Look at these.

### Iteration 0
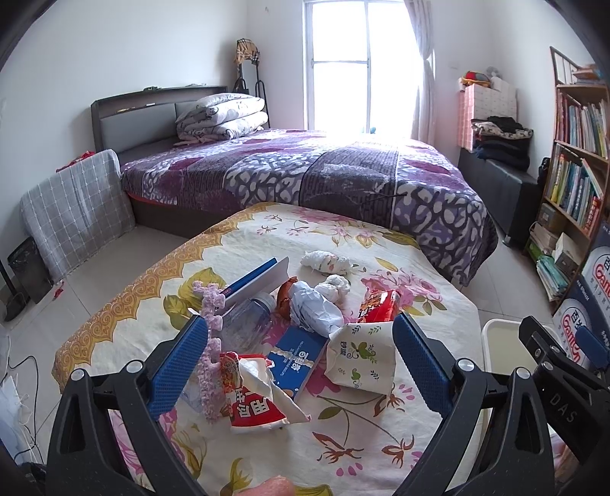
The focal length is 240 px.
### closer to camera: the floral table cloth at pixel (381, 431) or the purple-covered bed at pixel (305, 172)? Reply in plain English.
I'd say the floral table cloth.

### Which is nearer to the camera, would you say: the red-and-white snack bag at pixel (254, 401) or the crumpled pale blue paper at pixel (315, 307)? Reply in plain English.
I'd say the red-and-white snack bag.

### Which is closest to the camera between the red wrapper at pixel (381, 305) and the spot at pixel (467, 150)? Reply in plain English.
Closer: the red wrapper at pixel (381, 305)

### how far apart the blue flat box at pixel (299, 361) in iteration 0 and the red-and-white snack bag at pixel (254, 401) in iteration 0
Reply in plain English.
The distance is about 9.1 centimeters.


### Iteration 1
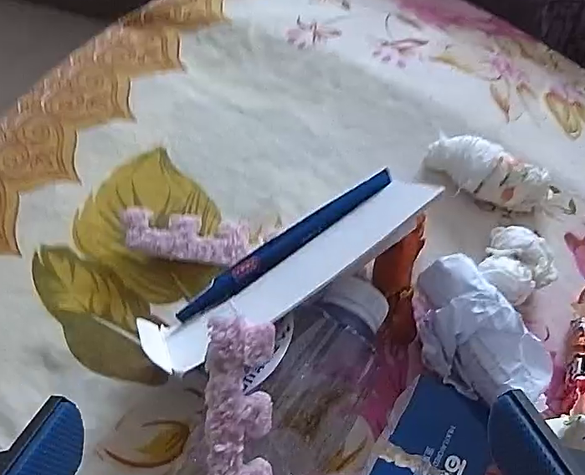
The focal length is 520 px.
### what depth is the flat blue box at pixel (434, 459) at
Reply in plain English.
Looks like 22.7 centimeters.

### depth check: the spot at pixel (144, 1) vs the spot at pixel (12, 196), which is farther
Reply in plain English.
The spot at pixel (144, 1), I'd say.

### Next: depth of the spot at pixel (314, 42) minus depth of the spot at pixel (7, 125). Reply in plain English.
It's 7.8 centimeters farther away.


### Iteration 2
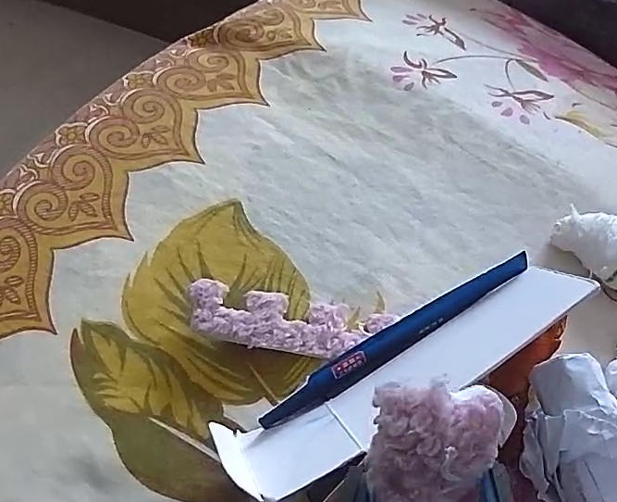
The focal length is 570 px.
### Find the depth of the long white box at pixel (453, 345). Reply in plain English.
Maybe 21.0 centimeters.

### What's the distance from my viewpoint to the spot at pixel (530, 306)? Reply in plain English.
20.9 centimeters or so.

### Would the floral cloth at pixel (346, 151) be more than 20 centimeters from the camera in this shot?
Yes


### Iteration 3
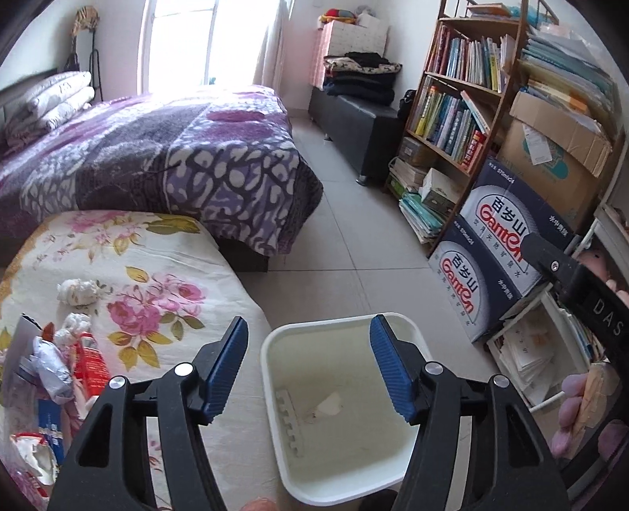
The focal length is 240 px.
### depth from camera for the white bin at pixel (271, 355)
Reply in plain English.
Roughly 27.7 centimeters from the viewpoint.

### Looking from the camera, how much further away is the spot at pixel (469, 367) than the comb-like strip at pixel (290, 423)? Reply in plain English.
19.7 centimeters.

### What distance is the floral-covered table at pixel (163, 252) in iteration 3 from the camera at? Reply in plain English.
That's 34.3 centimeters.

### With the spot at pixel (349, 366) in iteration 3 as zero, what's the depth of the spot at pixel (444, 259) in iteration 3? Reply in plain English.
It's 39.1 centimeters farther away.

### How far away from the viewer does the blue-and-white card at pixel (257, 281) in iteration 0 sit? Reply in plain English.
Maybe 31.2 centimeters.

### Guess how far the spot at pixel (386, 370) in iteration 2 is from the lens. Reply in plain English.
The depth is 21.6 centimeters.

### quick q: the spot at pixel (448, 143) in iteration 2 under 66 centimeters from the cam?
Yes

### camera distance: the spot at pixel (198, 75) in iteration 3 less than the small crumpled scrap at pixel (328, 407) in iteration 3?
No

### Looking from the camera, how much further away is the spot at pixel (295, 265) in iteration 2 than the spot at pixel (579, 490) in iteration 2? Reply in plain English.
Close to 9.2 centimeters.

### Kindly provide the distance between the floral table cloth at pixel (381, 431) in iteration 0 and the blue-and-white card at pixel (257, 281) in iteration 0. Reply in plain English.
I get 24.6 centimeters.

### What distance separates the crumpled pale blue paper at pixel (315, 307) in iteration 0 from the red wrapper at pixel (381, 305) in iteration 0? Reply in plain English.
The distance is about 8.6 centimeters.

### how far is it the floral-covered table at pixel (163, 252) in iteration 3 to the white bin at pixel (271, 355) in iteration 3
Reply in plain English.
Roughly 23.9 centimeters in a straight line.

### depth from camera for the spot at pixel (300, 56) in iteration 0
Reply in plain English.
About 202.3 centimeters from the camera.

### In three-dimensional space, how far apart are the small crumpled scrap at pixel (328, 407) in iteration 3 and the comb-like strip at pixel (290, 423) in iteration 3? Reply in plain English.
Roughly 7.8 centimeters.

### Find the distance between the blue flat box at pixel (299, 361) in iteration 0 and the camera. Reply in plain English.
25.5 centimeters or so.

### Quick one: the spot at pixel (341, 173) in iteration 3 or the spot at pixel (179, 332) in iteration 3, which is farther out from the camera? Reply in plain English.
The spot at pixel (341, 173) in iteration 3 is deeper.

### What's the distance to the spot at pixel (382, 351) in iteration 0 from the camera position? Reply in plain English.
22.7 centimeters, roughly.

